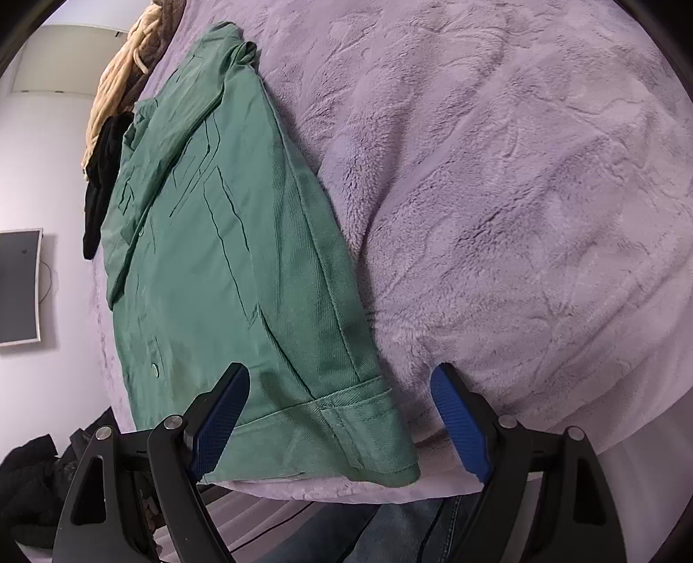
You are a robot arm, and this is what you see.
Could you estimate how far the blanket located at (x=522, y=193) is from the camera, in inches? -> 3.2
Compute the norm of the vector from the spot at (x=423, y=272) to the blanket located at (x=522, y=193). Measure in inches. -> 2.0
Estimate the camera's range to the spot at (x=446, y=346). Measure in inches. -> 3.9
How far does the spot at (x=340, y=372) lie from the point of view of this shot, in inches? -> 4.0
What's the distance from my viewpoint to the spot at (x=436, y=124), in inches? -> 4.0
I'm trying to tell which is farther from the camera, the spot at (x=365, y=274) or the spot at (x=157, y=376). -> spot at (x=157, y=376)
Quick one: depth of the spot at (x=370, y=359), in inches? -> 4.1
